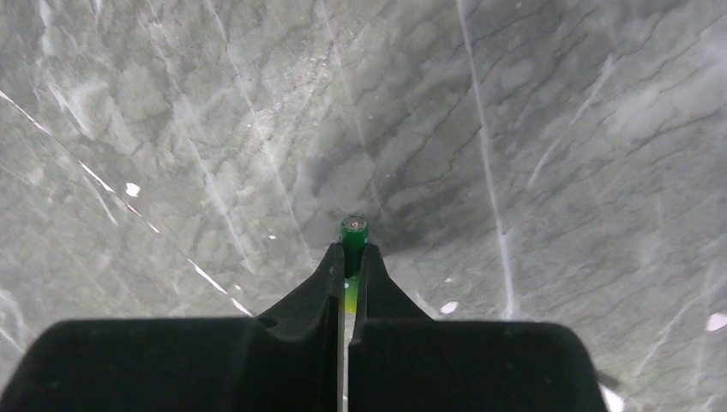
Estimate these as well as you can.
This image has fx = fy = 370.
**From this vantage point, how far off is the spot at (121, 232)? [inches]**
6

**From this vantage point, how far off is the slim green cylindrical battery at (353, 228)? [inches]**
6

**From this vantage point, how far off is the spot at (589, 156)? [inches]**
5

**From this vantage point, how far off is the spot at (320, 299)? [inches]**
3

